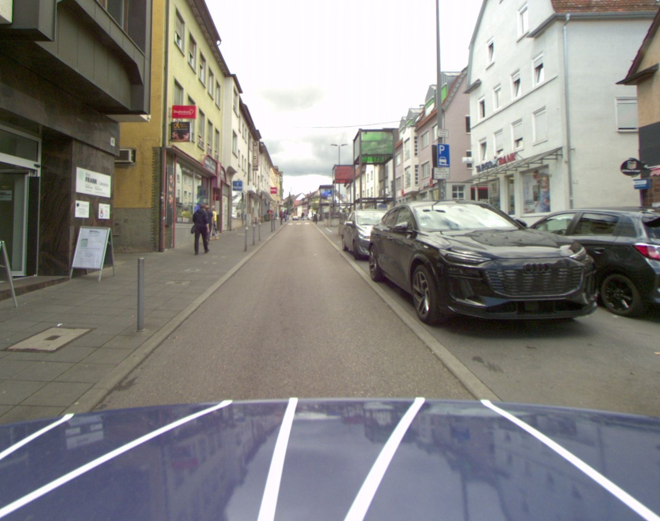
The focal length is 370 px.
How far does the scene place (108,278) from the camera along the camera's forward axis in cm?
824

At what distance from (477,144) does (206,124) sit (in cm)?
1877

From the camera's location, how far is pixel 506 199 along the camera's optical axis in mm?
23277

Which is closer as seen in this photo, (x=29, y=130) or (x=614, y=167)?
(x=29, y=130)

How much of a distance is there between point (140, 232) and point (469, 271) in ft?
35.4

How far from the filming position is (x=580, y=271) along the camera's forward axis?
451 cm

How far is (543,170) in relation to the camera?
1990cm

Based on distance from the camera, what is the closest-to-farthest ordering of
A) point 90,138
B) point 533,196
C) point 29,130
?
point 29,130
point 90,138
point 533,196

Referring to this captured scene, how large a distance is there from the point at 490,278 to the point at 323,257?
9055 millimetres

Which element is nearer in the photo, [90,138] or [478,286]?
[478,286]

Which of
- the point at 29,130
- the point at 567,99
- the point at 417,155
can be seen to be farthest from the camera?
the point at 417,155

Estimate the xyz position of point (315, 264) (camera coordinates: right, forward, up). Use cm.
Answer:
(-50, 1143, -8)

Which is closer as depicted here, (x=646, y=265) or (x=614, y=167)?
(x=646, y=265)

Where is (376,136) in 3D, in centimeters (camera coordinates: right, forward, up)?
(229, 1864, 631)

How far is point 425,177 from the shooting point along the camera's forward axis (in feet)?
124

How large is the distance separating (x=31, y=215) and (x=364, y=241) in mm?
7977

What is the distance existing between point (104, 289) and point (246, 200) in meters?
25.9

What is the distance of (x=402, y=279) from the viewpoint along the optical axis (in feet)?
19.2

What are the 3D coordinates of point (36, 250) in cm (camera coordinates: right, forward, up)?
(-594, 705, 19)

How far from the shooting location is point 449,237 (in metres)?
5.98

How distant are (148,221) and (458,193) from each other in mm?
26788

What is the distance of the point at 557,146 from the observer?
1847 centimetres

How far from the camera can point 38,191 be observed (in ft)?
22.7
